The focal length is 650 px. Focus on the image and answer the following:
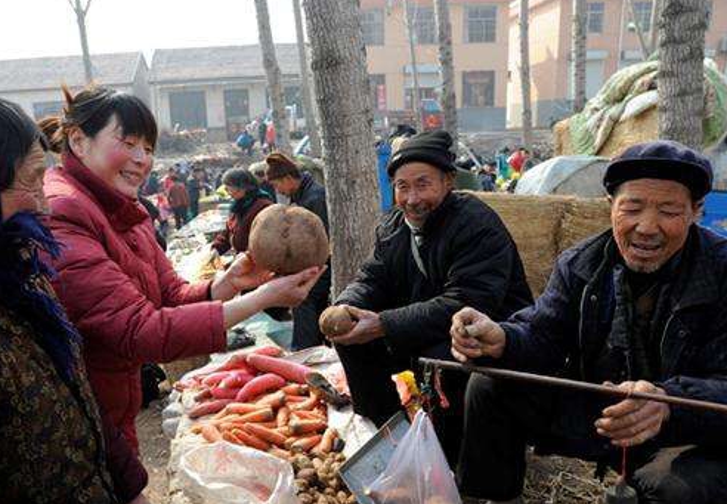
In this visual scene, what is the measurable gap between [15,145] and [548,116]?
3808 cm

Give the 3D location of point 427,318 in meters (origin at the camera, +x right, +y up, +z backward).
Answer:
(0.31, -0.33, -3.15)

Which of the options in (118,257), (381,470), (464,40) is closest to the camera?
(118,257)

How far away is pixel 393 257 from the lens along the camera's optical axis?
359 cm

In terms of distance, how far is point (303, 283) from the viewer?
2.54 m

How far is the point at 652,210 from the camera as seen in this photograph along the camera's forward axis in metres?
2.40

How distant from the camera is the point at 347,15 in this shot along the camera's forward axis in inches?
161

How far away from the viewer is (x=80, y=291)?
2.03 meters

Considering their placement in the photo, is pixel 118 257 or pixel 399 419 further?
pixel 399 419

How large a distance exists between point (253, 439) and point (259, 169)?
4651 millimetres

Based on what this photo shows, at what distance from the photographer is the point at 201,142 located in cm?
3323

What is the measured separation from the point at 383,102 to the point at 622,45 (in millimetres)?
13024

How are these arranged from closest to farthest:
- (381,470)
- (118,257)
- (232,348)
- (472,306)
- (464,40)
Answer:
(118,257) → (381,470) → (472,306) → (232,348) → (464,40)

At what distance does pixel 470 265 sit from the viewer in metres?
3.25

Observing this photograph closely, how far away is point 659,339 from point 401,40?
37.9m

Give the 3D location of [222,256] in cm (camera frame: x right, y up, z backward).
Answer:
(-171, -6, -772)

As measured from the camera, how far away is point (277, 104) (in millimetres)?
13213

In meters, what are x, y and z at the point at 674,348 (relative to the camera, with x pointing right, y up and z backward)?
(1.12, -0.35, -2.39)

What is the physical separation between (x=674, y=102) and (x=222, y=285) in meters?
3.71

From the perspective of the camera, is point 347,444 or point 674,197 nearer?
point 674,197

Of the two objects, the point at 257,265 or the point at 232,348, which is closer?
the point at 257,265

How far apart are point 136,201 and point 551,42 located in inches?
1457

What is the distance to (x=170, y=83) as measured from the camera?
3660 cm
